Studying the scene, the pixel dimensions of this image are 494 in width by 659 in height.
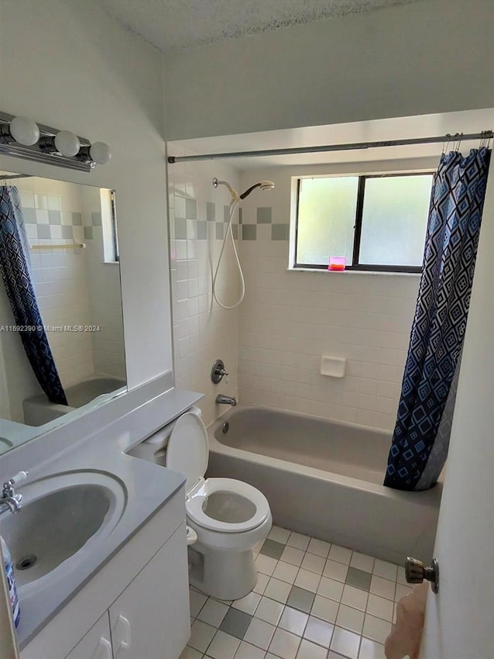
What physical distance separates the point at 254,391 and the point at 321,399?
1.84 feet

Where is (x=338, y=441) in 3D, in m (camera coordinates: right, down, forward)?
(0.69, 0.85, 2.79)

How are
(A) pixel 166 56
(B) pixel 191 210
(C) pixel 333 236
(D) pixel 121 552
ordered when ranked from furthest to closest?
(C) pixel 333 236 > (B) pixel 191 210 > (A) pixel 166 56 > (D) pixel 121 552

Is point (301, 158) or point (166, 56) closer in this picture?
point (166, 56)

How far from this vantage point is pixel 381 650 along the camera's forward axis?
5.21 ft

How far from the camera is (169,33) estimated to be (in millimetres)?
1603

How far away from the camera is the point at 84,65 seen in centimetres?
141

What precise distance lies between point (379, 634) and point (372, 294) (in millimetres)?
1856

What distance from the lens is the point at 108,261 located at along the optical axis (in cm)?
165

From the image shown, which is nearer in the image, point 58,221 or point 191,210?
point 58,221

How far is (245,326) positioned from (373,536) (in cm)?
166

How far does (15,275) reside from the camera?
127 centimetres

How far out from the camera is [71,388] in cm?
153

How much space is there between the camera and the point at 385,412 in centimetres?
264

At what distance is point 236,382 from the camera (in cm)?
307

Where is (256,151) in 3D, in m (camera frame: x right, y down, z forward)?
(0.05, -0.91, 1.88)

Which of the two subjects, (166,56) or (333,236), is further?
(333,236)

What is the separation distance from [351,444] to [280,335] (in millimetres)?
969

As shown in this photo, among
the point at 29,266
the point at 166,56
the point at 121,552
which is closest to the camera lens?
the point at 121,552

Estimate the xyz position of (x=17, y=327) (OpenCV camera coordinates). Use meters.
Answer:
(-0.81, -0.01, 1.30)

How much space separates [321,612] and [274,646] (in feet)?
0.93

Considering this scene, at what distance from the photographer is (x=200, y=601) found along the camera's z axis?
5.91 feet

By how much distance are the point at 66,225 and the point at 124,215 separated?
0.99ft
